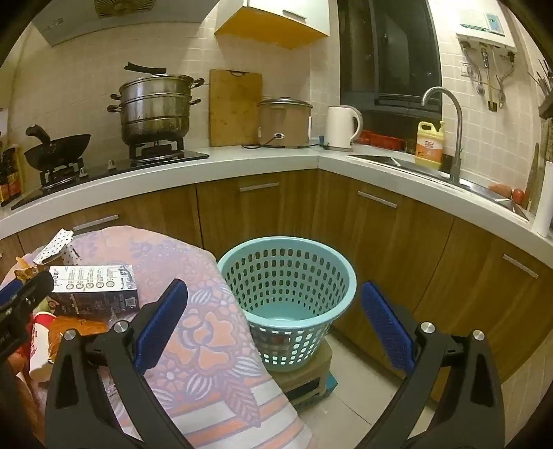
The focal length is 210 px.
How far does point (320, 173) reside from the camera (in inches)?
30.18

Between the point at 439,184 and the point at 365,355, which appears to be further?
the point at 365,355

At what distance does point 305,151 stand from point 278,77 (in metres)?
0.67

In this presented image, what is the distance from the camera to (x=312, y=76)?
1025 mm

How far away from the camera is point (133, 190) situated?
43.7 cm

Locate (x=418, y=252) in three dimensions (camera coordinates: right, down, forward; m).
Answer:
(0.405, 0.078, 0.506)

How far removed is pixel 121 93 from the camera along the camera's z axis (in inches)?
19.61

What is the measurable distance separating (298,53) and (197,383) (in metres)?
1.52

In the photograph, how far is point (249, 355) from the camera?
0.618 ft

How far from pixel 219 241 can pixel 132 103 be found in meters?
0.57

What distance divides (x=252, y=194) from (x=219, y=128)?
586mm

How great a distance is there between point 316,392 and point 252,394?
0.53 meters

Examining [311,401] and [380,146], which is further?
[380,146]

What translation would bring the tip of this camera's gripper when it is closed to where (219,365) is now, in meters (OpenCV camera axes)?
(-0.057, 0.102, 0.042)

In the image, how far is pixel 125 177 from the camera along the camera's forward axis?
413 mm

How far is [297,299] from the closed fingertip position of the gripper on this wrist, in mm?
457

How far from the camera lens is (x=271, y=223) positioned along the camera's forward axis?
0.75 m

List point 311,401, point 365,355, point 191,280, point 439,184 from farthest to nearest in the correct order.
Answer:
point 365,355 > point 311,401 > point 439,184 > point 191,280

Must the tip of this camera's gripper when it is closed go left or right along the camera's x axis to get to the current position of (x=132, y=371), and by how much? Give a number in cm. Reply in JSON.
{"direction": "left", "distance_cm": 4.6}

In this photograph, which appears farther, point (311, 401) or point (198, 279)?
point (311, 401)

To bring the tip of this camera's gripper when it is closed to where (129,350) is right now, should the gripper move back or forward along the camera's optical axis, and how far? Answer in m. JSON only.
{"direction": "back", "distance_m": 0.076}

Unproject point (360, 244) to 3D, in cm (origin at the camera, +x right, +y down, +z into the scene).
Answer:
(29.0, 6.7, 68.5)

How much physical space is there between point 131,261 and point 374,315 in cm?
36.0

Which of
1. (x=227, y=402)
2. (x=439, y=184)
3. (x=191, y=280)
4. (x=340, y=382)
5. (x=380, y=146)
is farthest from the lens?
(x=380, y=146)

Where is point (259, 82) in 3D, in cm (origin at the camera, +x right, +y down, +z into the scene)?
(-9.5, -82.8, 102.9)

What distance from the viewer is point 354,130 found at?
95.1cm

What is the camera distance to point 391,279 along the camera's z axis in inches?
23.60
